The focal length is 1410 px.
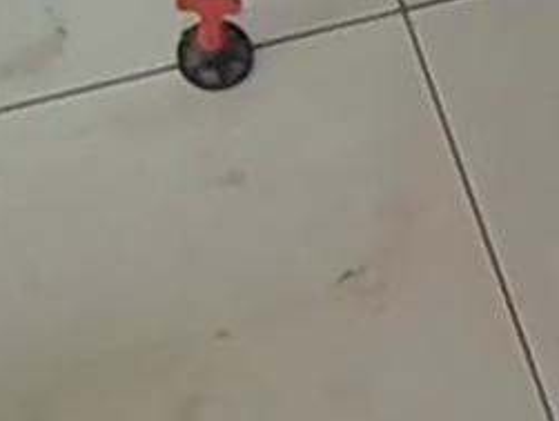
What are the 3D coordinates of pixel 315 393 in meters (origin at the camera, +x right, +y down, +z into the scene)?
(0.013, 0.068, 0.525)

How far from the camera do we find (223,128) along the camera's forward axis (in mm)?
568

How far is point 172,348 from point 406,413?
9.1 cm

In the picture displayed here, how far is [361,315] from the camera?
1.765 feet

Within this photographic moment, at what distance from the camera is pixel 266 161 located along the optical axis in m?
0.564

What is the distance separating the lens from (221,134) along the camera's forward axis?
22.32 inches

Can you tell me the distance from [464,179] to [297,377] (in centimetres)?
10.6

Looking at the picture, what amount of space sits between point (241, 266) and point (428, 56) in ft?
0.395

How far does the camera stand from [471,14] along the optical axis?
589 millimetres

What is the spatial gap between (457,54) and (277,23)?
0.249 ft

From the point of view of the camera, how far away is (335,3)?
0.590 metres

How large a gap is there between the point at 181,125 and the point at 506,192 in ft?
0.436

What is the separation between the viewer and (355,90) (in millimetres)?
576

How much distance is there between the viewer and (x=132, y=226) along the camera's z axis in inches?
21.68

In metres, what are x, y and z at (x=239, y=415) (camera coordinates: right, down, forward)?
(-0.015, 0.076, 0.520)

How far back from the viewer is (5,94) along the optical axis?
57.2 cm

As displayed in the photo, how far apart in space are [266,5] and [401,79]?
64 millimetres

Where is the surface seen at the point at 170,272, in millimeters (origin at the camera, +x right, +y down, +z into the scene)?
(-42, 24, 544)

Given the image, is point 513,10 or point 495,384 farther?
point 513,10
